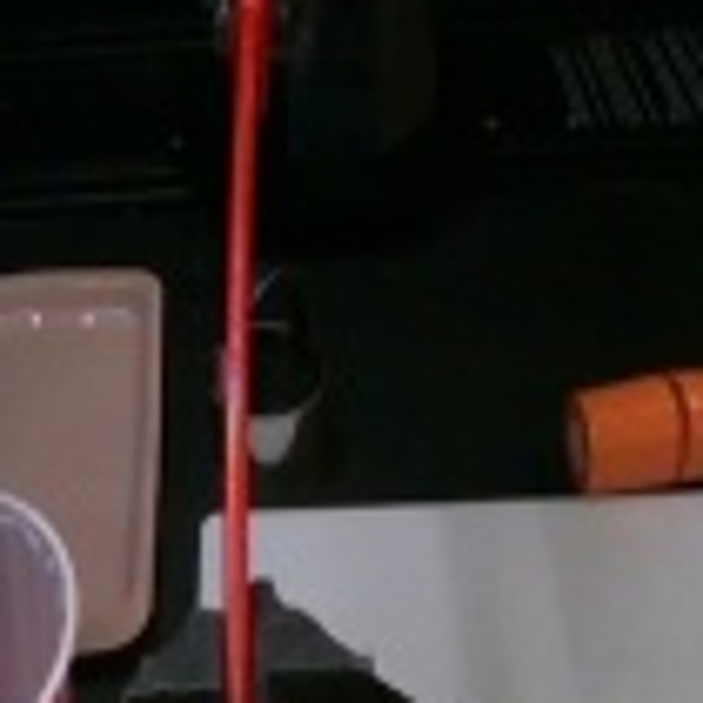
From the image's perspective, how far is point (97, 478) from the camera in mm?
499

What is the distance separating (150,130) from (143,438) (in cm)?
28.9

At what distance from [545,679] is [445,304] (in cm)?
22.2

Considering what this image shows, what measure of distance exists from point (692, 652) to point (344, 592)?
0.14m

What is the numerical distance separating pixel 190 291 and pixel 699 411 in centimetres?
28.7

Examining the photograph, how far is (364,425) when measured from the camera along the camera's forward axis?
1.717 feet

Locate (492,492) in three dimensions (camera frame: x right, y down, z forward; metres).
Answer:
(0.063, 0.049, 0.486)

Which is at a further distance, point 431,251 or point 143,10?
point 143,10

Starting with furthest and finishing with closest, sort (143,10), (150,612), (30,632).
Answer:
(143,10)
(150,612)
(30,632)

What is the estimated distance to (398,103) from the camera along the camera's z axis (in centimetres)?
63.0

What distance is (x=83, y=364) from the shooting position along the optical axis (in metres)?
0.56

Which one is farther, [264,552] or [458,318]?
[458,318]

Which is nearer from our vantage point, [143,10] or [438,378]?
[438,378]

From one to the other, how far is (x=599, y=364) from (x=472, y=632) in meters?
0.17

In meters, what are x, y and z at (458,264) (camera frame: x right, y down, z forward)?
(0.060, -0.037, 0.622)

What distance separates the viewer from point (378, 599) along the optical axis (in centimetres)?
43.8

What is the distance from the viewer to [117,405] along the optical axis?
1.762 feet

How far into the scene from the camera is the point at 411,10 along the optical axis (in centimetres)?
61.4

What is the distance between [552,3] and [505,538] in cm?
44.0

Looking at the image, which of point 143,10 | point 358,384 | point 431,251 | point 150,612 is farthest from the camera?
point 143,10

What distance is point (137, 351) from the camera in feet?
1.85

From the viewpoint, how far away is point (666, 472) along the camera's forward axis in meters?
0.47

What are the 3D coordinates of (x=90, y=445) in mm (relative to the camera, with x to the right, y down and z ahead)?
(-134, 36, 518)
